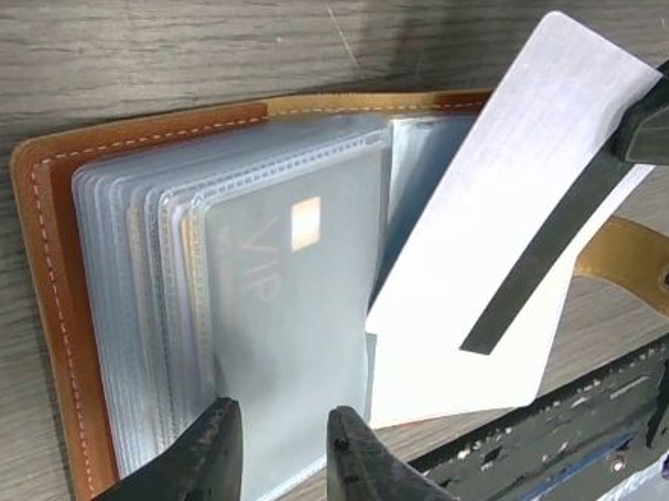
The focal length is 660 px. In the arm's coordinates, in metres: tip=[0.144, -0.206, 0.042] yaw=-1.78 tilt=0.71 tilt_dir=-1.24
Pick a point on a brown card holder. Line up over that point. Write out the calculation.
Brown card holder: at (633, 255)
Going straight down, the gripper lands at: (260, 398)
Gap right in the picture ≈ 0.121 m
Gap up in the picture ≈ 0.012 m
Picture right, in the arm's axes = (cos(yaw), sin(yaw)) = (cos(-1.78), sin(-1.78)) = (-0.208, -0.978)
Picture up, in the arm's axes = (-sin(yaw), cos(yaw)) = (0.978, -0.208)
Move = gap right × picture right + gap up × picture up = 0.121 × (-0.208, -0.978) + 0.012 × (0.978, -0.208) = (-0.013, -0.121) m
Goal = tip + move = (0.144, -0.206) + (-0.013, -0.121) = (0.131, -0.327) m
Length of the move = √((-0.013)² + (-0.121)²) = 0.122 m
Lined up before moving (within 0.02 m)? 0.122 ≥ 0.02, so no
